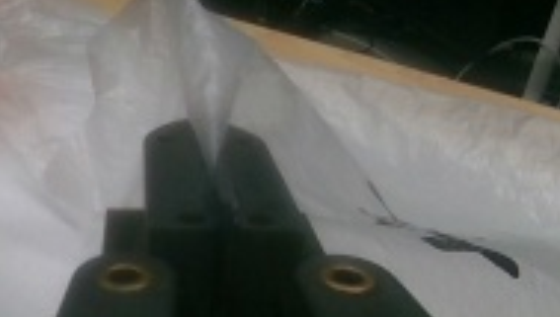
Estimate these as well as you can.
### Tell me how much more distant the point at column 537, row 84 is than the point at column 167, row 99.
150.6 centimeters

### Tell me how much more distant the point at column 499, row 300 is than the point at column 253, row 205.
21.0 centimeters

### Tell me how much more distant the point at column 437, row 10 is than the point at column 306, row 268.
171.9 centimeters

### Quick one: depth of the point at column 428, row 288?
29.2 centimeters

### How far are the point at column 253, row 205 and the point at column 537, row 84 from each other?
166.6 centimeters

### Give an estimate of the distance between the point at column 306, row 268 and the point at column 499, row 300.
23.9 centimeters

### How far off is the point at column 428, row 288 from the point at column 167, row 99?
19.7 centimeters

